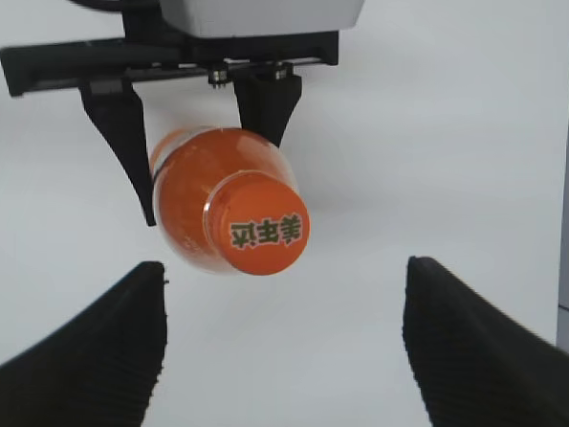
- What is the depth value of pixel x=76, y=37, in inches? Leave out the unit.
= 13.0
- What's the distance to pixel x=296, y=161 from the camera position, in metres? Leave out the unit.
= 0.386
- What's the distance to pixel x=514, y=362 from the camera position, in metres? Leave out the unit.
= 0.074
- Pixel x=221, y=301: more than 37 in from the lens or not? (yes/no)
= No.
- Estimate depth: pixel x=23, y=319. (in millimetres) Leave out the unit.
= 352
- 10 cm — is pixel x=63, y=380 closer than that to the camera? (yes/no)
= Yes.
